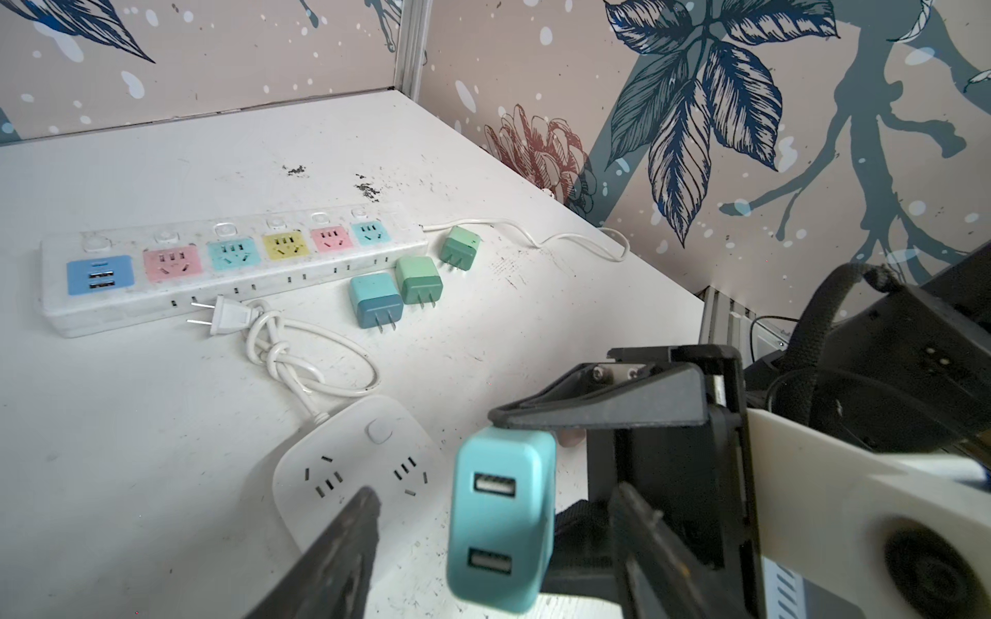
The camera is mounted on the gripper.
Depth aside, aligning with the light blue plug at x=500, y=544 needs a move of 3 millimetres right and 9 millimetres down.
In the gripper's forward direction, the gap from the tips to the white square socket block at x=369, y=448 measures 119 millimetres.
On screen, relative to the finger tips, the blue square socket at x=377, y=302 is higher.
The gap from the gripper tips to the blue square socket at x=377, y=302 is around 271 millimetres.
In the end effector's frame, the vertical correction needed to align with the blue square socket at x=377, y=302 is 63 millimetres down.
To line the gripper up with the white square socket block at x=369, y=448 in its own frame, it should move 87 millimetres left and 112 millimetres down.
